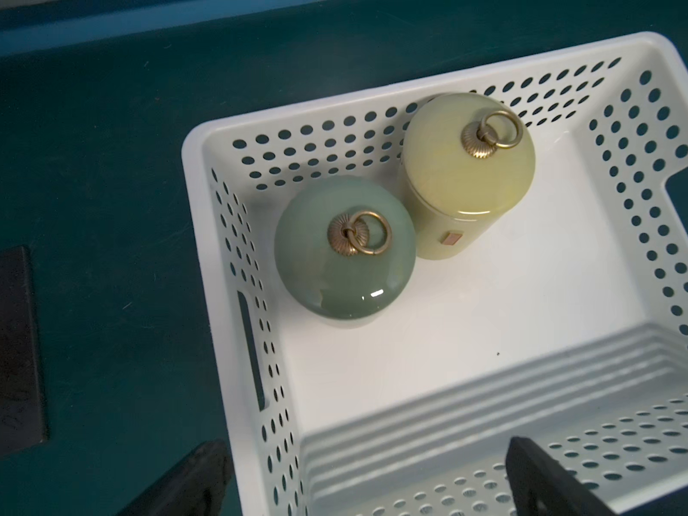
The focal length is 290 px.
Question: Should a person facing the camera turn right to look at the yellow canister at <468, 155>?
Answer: no

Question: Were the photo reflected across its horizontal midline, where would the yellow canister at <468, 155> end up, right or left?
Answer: right

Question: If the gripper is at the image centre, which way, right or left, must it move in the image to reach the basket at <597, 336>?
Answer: right

